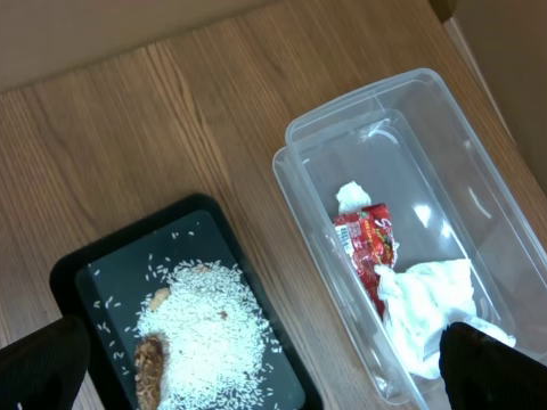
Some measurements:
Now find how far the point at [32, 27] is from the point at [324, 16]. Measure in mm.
approximately 359 millimetres

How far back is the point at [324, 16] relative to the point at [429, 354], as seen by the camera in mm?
approximately 123 millimetres

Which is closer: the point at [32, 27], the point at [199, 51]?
the point at [32, 27]

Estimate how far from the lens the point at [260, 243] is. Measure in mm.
approximately 435 millimetres

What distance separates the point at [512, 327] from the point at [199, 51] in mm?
approximately 518 millimetres

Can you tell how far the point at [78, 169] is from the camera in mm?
approximately 422 millimetres

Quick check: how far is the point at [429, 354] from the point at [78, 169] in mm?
approximately 442 millimetres

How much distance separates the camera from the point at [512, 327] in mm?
approximately 447 millimetres

